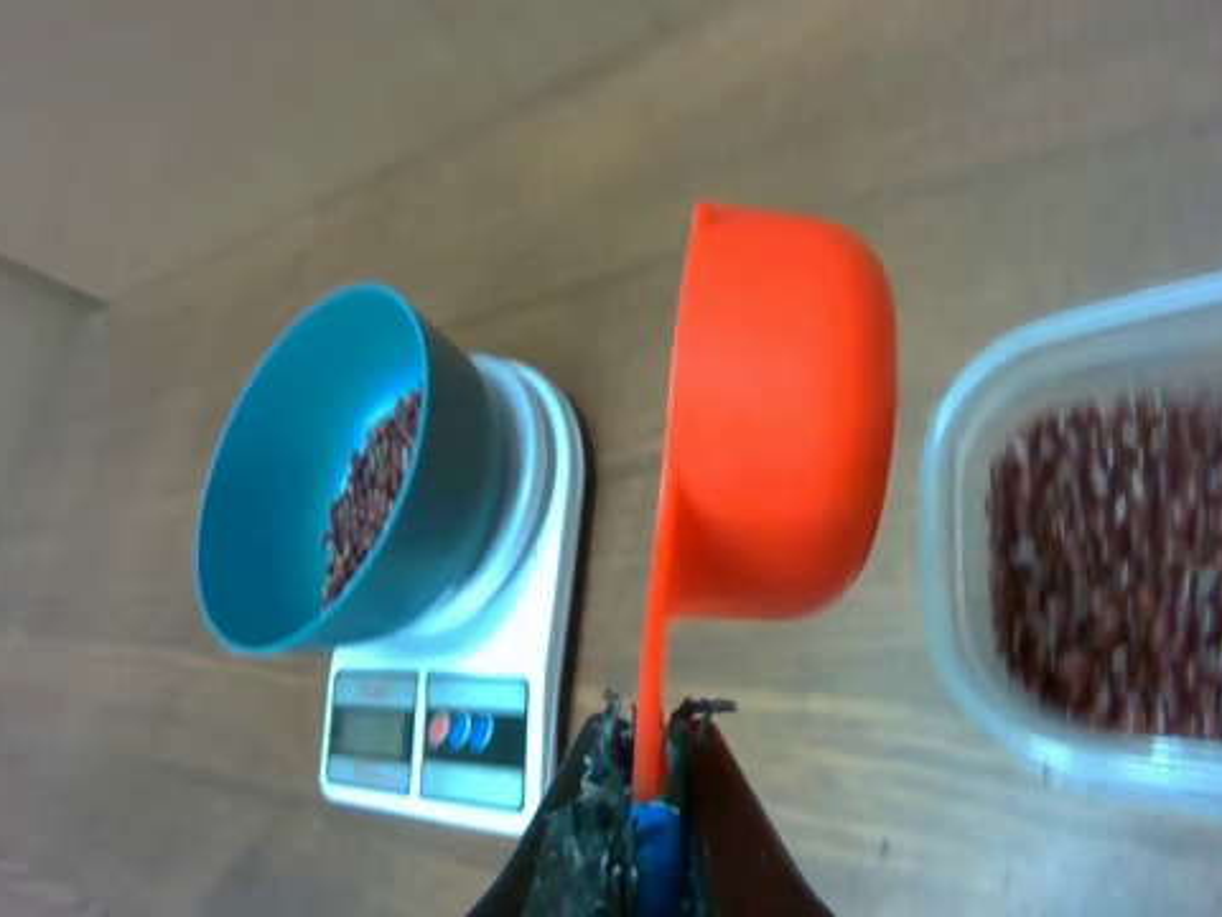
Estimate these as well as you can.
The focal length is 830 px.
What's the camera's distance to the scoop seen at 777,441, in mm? That's 96 mm.
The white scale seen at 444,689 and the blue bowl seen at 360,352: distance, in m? I get 0.171 m.
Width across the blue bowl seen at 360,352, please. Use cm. Looks like 16.5 cm.
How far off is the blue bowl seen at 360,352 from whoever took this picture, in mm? It's roughly 416 mm from the lens.
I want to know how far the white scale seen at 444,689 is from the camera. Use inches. Close to 14.9 in.
